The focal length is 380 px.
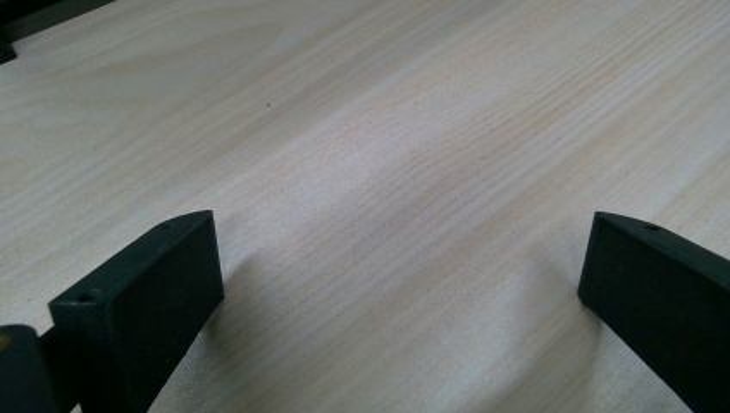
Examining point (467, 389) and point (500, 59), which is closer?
point (467, 389)

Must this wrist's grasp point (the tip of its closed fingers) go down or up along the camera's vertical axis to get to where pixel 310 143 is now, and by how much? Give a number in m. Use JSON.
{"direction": "up", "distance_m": 0.035}

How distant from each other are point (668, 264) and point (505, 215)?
0.07 m

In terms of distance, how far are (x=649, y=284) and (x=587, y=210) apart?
0.232ft

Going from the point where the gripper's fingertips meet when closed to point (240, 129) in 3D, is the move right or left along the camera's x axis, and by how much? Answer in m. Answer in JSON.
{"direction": "left", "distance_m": 0.066}

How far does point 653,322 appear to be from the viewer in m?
0.09

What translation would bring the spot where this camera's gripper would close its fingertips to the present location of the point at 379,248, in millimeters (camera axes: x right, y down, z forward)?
(-4, 9, 33)

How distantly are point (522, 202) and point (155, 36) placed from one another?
0.676ft

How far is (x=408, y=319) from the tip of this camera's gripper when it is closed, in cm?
4.0

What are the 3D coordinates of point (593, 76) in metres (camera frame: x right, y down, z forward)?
(0.113, -0.065, 0.184)

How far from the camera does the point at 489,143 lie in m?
0.17

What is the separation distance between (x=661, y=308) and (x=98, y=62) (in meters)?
0.26

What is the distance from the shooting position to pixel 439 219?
14.9 centimetres

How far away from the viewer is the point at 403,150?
16.2cm

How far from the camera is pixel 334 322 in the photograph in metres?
0.13

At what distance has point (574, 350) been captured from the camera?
12.9 centimetres

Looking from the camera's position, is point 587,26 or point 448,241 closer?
point 448,241

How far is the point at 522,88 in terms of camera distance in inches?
7.03

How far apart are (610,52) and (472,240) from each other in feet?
0.44

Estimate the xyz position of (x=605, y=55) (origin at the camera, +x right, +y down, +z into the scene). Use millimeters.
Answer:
(123, -78, 190)

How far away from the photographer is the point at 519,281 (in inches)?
5.46

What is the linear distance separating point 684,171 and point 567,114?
5.4 centimetres

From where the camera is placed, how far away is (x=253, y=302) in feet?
0.45

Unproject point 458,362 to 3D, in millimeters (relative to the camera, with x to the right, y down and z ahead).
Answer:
(32, 53, 128)
